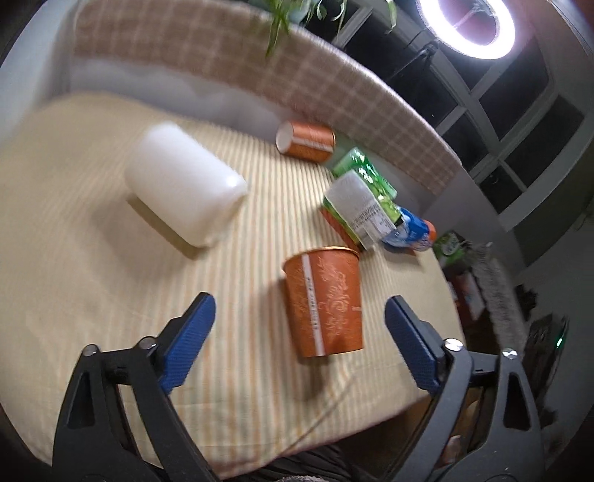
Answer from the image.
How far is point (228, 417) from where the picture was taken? 122 mm
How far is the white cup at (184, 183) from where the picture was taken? 149 mm
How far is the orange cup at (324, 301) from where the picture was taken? 169 mm
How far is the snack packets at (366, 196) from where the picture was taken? 278 mm
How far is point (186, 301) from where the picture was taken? 162 mm
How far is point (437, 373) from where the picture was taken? 60 mm
